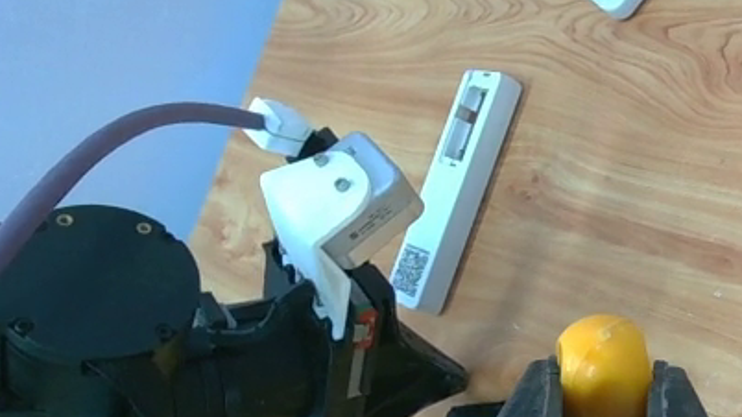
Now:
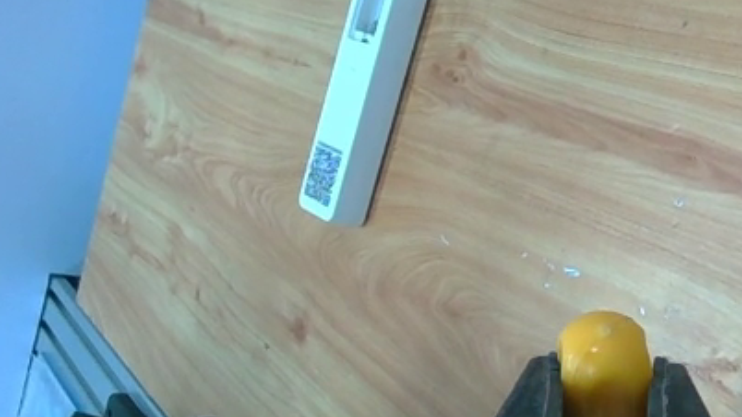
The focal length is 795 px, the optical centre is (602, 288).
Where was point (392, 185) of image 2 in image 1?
[469, 281]
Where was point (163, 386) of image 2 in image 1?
out of view
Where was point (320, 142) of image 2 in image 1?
[408, 245]
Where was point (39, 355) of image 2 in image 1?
out of view
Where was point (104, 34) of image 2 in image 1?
[189, 151]
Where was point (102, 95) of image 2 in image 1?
[180, 203]
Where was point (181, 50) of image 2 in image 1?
[266, 167]
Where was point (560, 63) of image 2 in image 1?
[619, 187]
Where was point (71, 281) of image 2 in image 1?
hidden
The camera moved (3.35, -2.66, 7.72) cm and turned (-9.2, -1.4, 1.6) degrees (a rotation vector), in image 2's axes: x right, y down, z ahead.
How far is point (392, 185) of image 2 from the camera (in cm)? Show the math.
Same point in image 1: (469, 281)
Lens distortion: small
Corrected for the turn = (469, 281) rotated by (9.2, 1.4, -1.6) degrees = (485, 156)
Shift in x = 485 - 392 = 93 px
Pixels from centre = 485 - 602 = -117 px
Depth = (focal length × move right - pixels from centre × move ahead) / shift = (795 × 3.35 - (-117) × 7.72) / 93 = (2663.25 - (-903.24)) / 93 = 3566.49 / 93 = 38.3 cm
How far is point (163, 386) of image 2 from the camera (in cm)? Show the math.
Same point in image 1: out of view, so can't triangulate
Depth ≈ 53.7 cm
